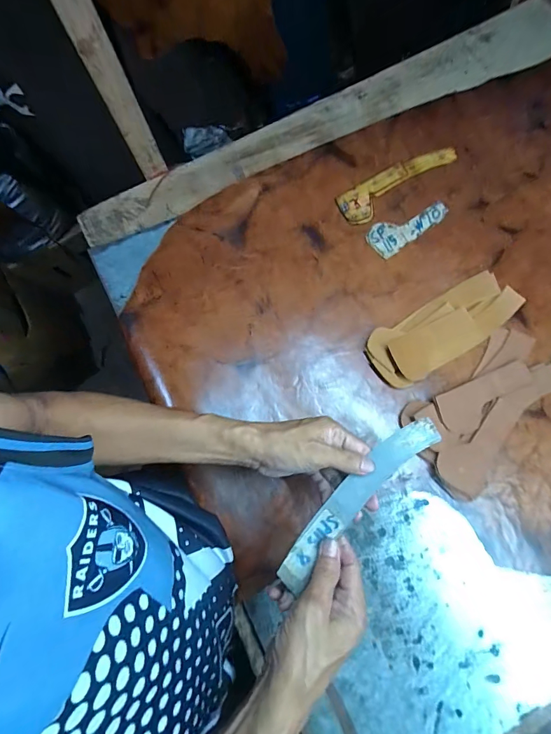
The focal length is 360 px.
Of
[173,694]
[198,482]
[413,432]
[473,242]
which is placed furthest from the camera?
[473,242]

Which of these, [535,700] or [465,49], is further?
[465,49]

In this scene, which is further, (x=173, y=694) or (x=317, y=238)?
(x=317, y=238)

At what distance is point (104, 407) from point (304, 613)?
261 mm

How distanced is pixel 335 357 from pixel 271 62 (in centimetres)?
120.2

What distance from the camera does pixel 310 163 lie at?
567 mm

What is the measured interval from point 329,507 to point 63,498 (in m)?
0.24

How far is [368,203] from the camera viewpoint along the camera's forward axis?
0.55 meters

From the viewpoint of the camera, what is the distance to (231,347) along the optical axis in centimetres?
50.0

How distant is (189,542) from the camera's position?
370mm

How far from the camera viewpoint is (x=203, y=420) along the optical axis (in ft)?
1.19

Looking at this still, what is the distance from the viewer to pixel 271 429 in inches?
14.08

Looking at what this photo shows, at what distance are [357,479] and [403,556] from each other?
0.16m

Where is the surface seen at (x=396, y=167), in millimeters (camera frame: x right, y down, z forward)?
(186, -308, 559)

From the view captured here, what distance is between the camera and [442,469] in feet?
1.49

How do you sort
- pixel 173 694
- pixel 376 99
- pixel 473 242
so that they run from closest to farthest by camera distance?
pixel 173 694, pixel 473 242, pixel 376 99

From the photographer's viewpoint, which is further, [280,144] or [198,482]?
[280,144]

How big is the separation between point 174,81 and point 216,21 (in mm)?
195

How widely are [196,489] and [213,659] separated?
0.552 feet

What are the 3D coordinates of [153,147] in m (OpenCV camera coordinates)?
(-0.183, -0.327, 0.540)

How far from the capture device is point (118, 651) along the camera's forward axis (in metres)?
0.22

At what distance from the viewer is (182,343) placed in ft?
1.64

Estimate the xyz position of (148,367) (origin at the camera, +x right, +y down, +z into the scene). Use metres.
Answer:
(-0.172, 0.001, 0.491)
